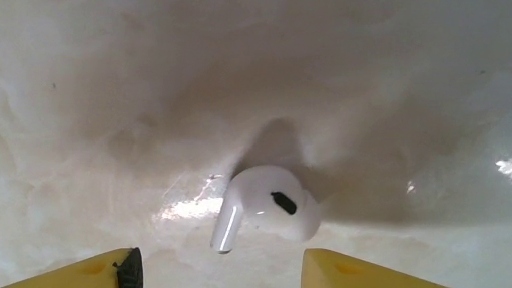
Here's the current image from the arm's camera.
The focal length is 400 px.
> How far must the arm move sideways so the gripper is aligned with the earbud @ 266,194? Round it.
Right: 1 centimetre.
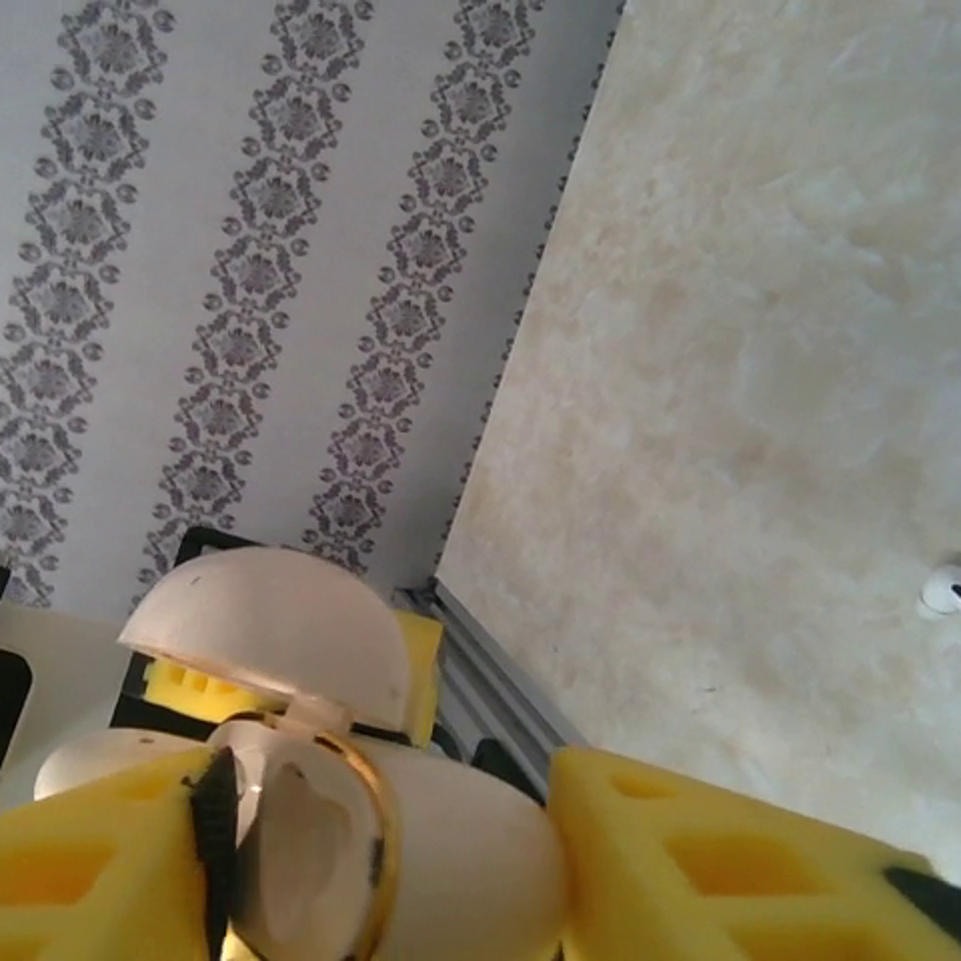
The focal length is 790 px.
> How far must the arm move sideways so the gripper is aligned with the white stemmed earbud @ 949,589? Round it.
Right: 21 centimetres.
